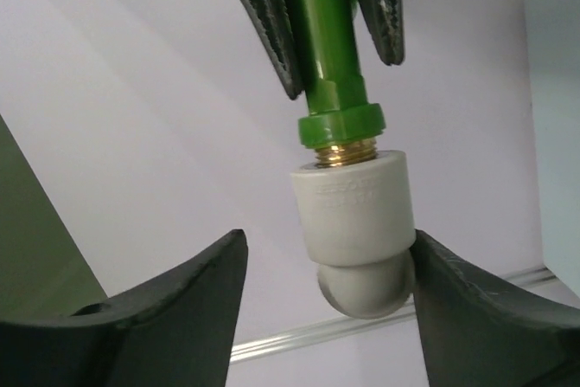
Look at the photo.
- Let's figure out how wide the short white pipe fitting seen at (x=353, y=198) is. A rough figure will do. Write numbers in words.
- three centimetres
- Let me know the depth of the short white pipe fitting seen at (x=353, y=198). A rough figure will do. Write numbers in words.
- eleven centimetres
